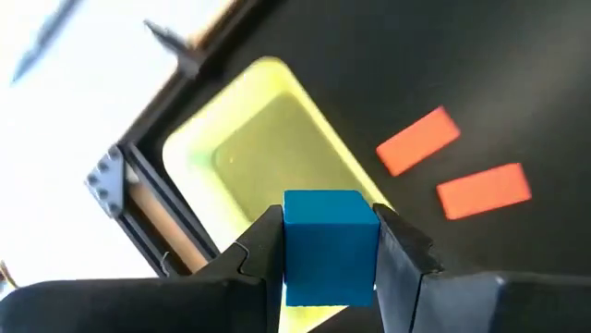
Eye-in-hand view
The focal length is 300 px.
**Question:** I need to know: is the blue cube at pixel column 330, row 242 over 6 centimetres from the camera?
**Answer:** Yes.

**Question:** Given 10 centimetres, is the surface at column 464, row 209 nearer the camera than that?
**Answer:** No.

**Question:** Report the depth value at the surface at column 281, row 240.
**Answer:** About 8.6 centimetres.

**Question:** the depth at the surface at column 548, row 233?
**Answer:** About 23.9 centimetres.

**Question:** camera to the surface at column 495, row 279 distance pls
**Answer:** About 4.3 centimetres.

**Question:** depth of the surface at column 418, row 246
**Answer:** About 7.3 centimetres.

